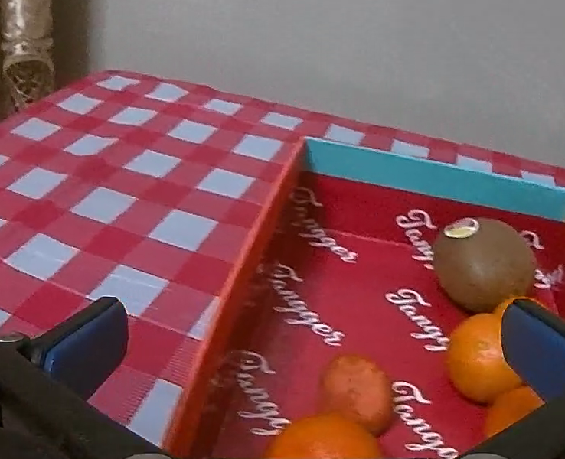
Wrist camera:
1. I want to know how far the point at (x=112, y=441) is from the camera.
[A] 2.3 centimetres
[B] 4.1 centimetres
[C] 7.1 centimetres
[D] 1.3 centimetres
C
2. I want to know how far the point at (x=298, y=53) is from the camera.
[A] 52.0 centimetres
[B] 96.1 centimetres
A
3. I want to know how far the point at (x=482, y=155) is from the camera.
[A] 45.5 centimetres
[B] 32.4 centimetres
A
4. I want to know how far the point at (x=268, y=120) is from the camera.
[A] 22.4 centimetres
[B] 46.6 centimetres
B
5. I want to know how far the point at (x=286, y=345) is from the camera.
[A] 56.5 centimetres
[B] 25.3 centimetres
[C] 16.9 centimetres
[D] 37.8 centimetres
B
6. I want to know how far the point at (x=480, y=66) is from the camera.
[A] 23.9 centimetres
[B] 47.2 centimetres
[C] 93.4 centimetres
B
